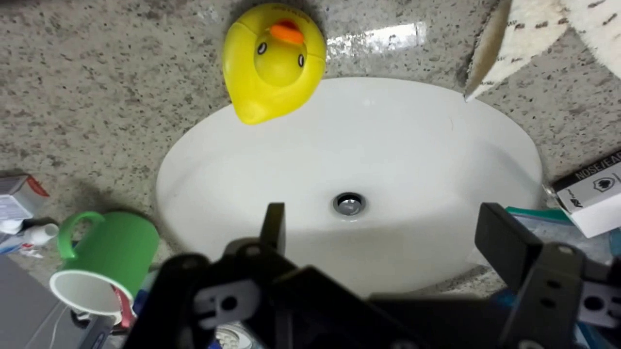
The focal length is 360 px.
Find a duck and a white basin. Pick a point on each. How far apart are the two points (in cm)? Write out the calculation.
Duck: at (276, 67), depth ≈ 22.3 cm
White basin: at (388, 140), depth ≈ 34.1 cm
Gap across the image ≈ 10.1 cm
Depth gap = 34.1 - 22.3 = 11.8 cm
Straight-line distance = √(gap across the image² + depth gap²) = √(10.1² + 11.8²) = 15.5 cm
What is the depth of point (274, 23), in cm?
22.5
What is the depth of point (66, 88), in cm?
29.9
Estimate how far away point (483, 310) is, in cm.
9.1
